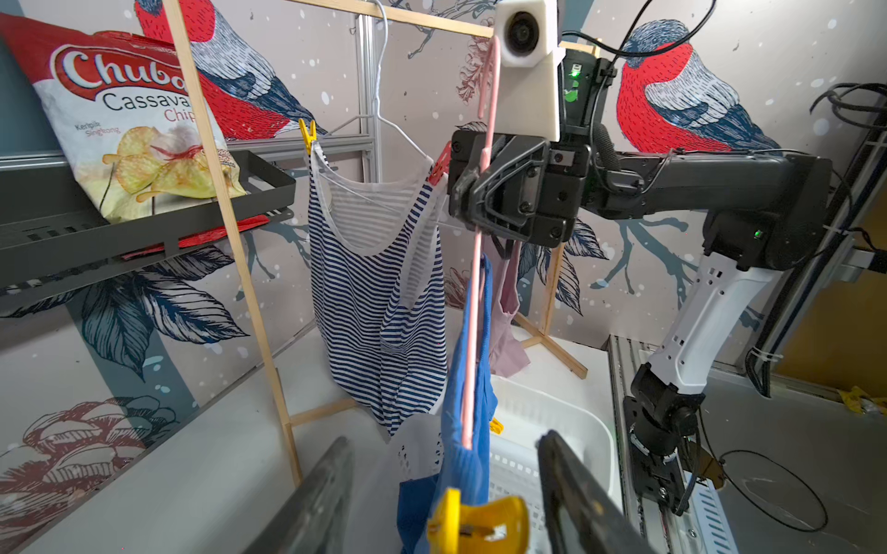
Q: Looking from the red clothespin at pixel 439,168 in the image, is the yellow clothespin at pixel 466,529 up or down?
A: down
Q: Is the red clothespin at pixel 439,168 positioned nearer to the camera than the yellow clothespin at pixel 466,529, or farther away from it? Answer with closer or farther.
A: farther
